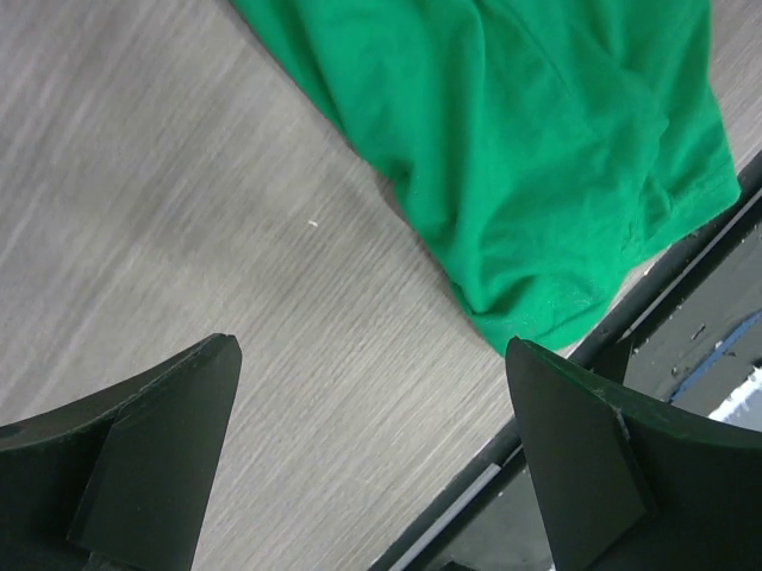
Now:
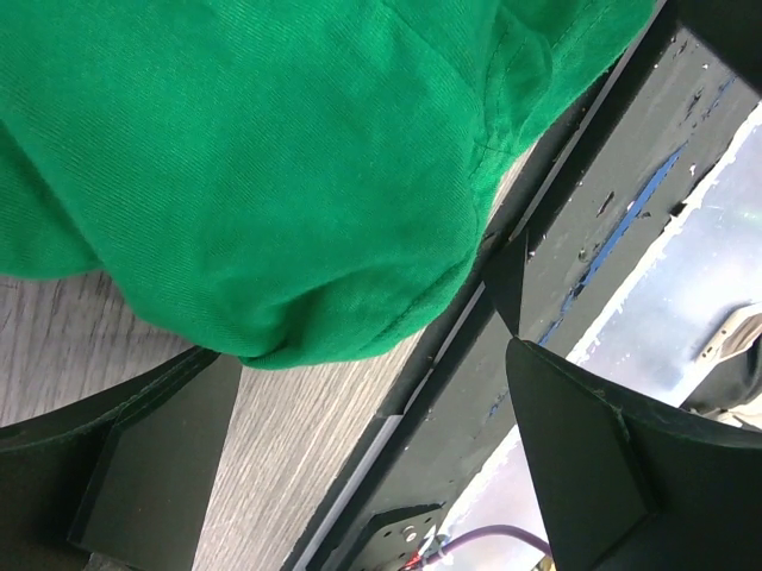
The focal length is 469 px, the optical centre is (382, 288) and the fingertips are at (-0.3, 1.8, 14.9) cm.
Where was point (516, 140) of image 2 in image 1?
[644, 247]
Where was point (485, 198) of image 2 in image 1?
[618, 275]
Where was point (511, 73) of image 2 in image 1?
[648, 207]
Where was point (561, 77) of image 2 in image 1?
[677, 221]
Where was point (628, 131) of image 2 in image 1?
[720, 282]
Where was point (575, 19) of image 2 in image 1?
[690, 190]
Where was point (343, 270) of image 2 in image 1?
[551, 266]
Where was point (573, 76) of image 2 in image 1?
[685, 222]
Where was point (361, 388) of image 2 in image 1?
[492, 407]
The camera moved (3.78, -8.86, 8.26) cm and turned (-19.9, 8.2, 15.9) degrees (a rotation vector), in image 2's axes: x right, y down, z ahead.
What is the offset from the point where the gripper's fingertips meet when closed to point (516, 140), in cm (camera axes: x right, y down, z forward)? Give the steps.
In image 1: (644, 247)
Lens distortion: small
With the camera's turn undone = (644, 247) rotated by (19.9, -8.2, -15.9) degrees = (543, 13)
Parallax in y = 13 − 140 = -127 px
Pixels from centre = 13 − 288 = -275 px
Depth = (focal length × move down − pixels from centre × move ahead) ÷ parallax = (469 × (-8.86) − (-275) × 8.26) ÷ (-127) = (-4155.34 − (-2271.5)) ÷ (-127) = -1883.84 ÷ (-127) = 14.8 cm
Right of the camera = (x − centre x) × depth ÷ focal length = (516 − 382) × 14.8 ÷ 469 = 4.2 cm
Down from the camera = (y − centre y) × depth ÷ focal length = (140 − 288) × 14.8 ÷ 469 = -4.7 cm
Offset = (right, down, depth) − fingertips = (4.2, -4.7, 14.8) − (-0.3, 1.8, 14.9) = (4.5, -6.5, -0.1) cm
Between the fingers? no
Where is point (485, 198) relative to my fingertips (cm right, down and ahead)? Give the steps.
In image 1: (618, 275)
Lens distortion: small
With the camera's turn undone = (618, 275) rotated by (19.9, -8.2, -15.9) degrees = (521, 52)
Parallax in y = 52 − 198 = -146 px
Pixels from centre = 52 − 288 = -236 px
Depth = (focal length × move down − pixels from centre × move ahead) ÷ parallax = (469 × (-8.86) − (-236) × 8.26) ÷ (-146) = (-4155.34 − (-1949.36)) ÷ (-146) = -2205.98 ÷ (-146) = 15.1 cm
Right of the camera = (x − centre x) × depth ÷ focal length = (485 − 382) × 15.1 ÷ 469 = 3.3 cm
Down from the camera = (y − centre y) × depth ÷ focal length = (198 − 288) × 15.1 ÷ 469 = -2.9 cm
Offset = (right, down, depth) − fingertips = (3.3, -2.9, 15.1) − (-0.3, 1.8, 14.9) = (3.6, -4.7, 0.2) cm
Between the fingers? no
